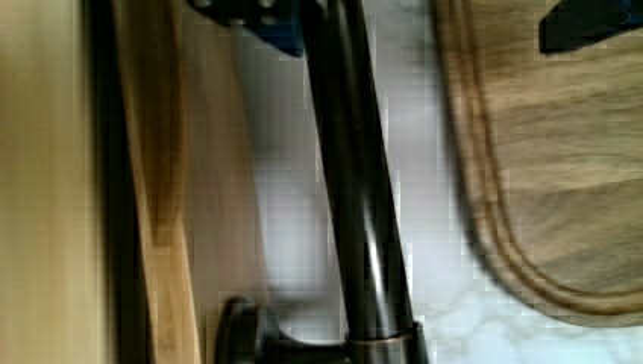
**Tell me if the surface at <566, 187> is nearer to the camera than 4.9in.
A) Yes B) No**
B

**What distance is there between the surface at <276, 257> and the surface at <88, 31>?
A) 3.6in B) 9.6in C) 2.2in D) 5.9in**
D

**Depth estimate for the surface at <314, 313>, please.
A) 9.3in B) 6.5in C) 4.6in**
A

